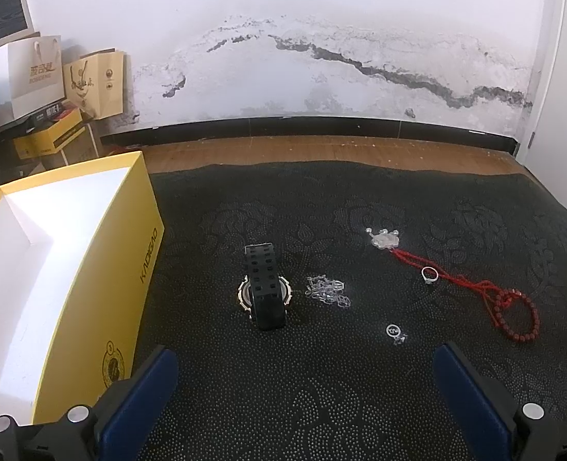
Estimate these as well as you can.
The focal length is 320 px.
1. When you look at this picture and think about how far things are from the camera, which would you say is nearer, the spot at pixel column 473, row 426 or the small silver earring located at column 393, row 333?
The spot at pixel column 473, row 426
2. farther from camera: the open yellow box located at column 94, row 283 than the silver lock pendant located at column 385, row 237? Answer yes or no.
No
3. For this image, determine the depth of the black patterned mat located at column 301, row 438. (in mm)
Roughly 192 mm
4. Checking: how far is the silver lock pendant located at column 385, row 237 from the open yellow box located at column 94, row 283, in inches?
Roughly 11.5 in
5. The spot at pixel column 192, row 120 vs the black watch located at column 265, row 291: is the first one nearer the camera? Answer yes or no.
No
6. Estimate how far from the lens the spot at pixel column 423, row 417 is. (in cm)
Roughly 19.5 cm
